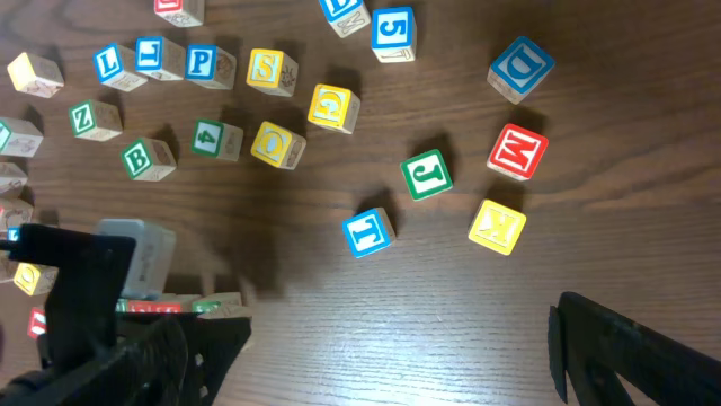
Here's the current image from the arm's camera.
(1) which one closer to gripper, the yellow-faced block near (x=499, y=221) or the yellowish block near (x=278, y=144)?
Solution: the yellow-faced block
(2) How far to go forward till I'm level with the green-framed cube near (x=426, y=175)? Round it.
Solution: 18 cm
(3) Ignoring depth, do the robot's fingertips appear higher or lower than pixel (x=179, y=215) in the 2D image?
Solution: lower
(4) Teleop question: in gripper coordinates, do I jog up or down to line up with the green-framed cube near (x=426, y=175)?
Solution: down
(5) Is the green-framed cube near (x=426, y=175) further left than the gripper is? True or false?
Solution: false
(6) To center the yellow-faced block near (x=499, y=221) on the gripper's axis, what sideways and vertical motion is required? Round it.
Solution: 10 cm right, 5 cm down
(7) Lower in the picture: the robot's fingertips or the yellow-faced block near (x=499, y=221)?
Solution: the robot's fingertips
